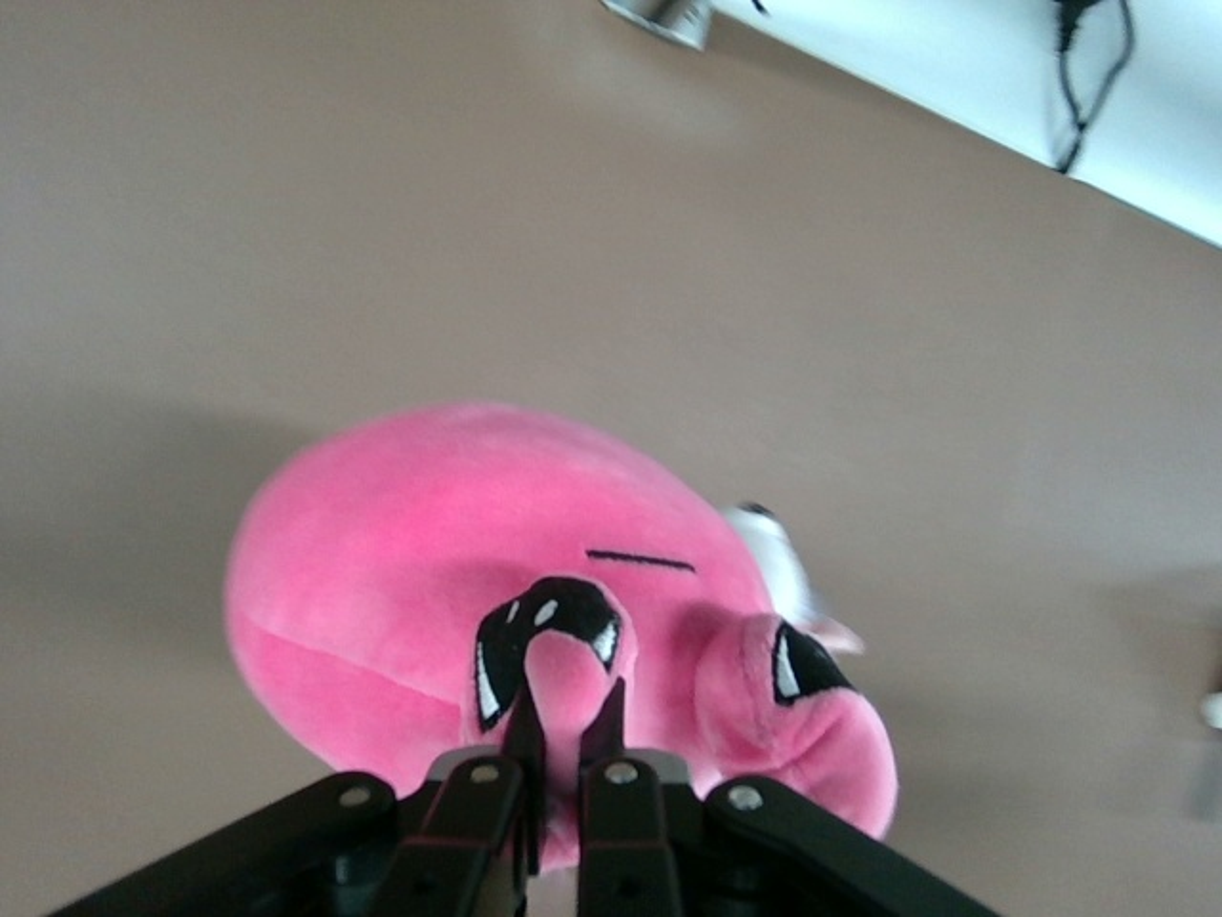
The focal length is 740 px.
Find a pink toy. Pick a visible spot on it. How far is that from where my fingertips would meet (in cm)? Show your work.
Where the fingertips would meet: at (570, 746), depth: about 16.4 cm
Pink toy: at (447, 554), depth: about 19.4 cm
Ahead = object depth - fingertip depth = 19.4 - 16.4 = 3.0 cm
Right of the fingertips: about -3.4 cm
Down from the fingertips: about -3.9 cm
Total distance = sqrt(ahead^2 + right^2 + down^2) = sqrt(3.0^2 + (-3.4)^2 + (-3.9)^2) = 6.0 cm
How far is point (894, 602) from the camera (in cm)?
66.2
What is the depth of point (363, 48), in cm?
49.2
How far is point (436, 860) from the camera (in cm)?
9.1
